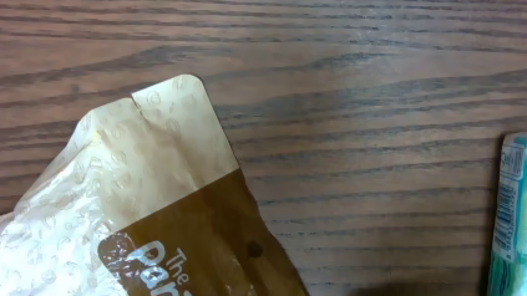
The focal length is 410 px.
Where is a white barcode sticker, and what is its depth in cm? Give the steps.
Position in the image: (507, 188)
Opposite edges: (502, 256), (510, 179)
Size in the image = sqrt((510 - 502)^2 + (256 - 179)^2) = 77 px
Physical size ≈ 3.1 cm
Distance = focal length * physical size / size in the image = 410 * 3.1 / 77 = 16.5 cm
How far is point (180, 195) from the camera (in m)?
0.155
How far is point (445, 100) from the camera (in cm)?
16.3
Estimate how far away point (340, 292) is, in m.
0.186
